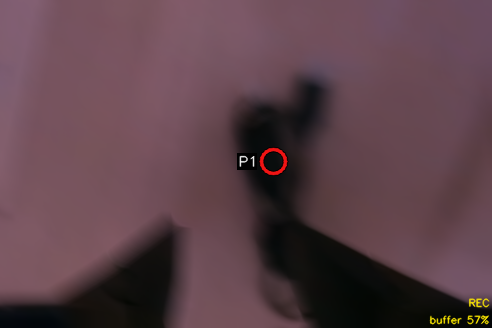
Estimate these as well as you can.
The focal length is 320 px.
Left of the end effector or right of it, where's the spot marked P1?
right
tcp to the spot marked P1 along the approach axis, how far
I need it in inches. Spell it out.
one inch
